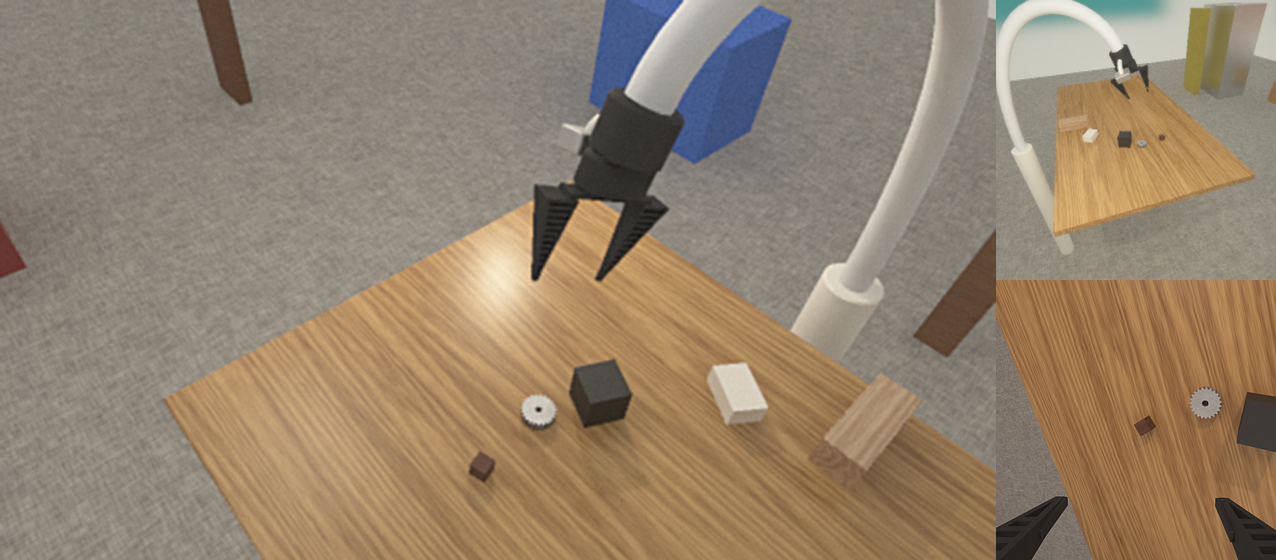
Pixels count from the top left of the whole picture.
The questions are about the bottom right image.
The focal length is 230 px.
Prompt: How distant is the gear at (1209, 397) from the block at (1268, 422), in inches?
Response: It comes to 3.4 inches.

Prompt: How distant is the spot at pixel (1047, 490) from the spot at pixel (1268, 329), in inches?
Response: It comes to 79.8 inches.

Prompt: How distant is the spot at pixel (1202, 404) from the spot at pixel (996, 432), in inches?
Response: It comes to 84.1 inches.

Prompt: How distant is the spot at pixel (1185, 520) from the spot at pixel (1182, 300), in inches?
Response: It comes to 14.1 inches.

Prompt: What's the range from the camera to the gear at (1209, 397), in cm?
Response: Roughly 31.7 centimetres from the viewpoint.

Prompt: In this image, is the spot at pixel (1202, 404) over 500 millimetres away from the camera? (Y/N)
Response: N

